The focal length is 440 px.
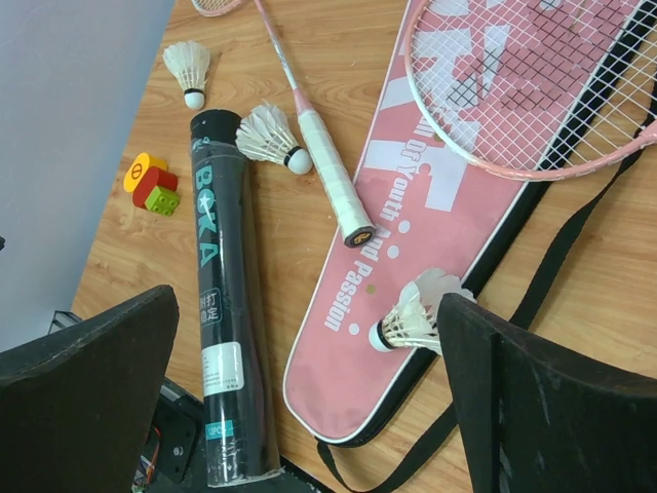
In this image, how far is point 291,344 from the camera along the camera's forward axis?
0.445 m

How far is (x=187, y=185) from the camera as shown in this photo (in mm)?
603

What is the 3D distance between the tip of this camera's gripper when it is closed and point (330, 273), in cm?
26.6

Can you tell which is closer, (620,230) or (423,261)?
(620,230)

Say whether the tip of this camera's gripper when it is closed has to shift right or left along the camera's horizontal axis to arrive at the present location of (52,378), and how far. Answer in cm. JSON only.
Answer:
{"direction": "left", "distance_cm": 4.4}

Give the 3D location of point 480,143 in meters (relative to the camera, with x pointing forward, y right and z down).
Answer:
(0.363, 0.126, -0.085)

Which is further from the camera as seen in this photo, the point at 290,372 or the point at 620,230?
the point at 290,372

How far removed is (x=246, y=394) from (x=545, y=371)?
0.355 meters

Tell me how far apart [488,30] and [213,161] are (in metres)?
0.300

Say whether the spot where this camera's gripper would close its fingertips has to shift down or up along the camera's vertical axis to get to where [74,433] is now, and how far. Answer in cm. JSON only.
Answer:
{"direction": "down", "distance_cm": 2.1}

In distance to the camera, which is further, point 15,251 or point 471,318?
point 15,251

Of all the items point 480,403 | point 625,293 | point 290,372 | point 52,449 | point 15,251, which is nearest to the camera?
point 52,449

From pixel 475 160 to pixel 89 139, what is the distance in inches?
24.56

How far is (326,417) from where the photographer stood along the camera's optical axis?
38.1cm

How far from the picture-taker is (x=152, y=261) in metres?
0.609

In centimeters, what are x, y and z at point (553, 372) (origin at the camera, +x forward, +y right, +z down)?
(7.8, 4.0, 2.2)

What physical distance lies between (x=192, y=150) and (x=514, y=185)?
0.348 meters

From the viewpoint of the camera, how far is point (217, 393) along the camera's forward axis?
397 mm

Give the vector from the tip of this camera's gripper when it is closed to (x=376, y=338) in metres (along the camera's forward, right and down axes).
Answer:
(0.205, 0.046, 0.057)

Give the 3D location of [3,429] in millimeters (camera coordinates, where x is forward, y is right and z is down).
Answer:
(70, -52, 30)

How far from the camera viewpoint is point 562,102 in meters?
0.335

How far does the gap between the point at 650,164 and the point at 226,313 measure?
0.362 metres

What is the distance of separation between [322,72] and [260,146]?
118mm

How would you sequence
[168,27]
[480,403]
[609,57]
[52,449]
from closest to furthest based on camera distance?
[52,449] < [480,403] < [609,57] < [168,27]

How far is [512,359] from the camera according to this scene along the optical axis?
0.088 m

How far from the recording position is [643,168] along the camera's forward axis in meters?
0.308

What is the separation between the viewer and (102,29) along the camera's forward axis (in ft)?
2.258
